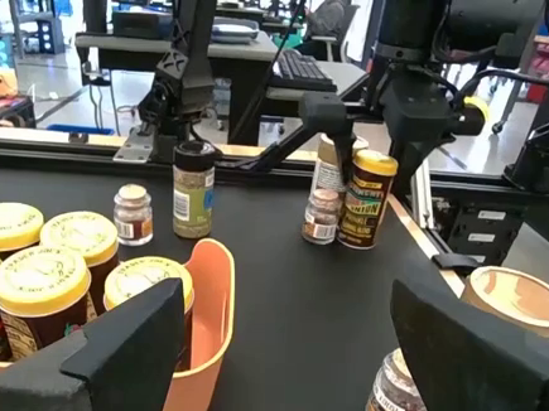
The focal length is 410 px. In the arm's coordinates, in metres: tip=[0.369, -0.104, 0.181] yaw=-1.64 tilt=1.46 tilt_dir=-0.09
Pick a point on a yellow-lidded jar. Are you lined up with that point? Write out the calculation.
Yellow-lidded jar: at (41, 279)
Going straight down, the gripper lands: below the image
Offset right in the image: about -0.116 m
Offset up in the image: about 0.097 m
Image right, in the arm's axes = (cos(yaw), sin(yaw)) = (cos(-1.64), sin(-1.64)) = (-0.069, -0.998)
Image up, in the arm's axes = (-sin(yaw), cos(yaw)) = (0.998, -0.069)
Move = offset right * image right + offset up * image up = -0.116 * (-0.069, -0.998) + 0.097 * (0.998, -0.069) = (0.105, 0.109) m
Goal = tip + move = (0.369, -0.104) + (0.105, 0.109) = (0.474, 0.005) m
Length of the move = sqrt(0.105^2 + 0.109^2) = 0.151 m
Lined up (within 0.02 m)? 0.151 >= 0.02, so no
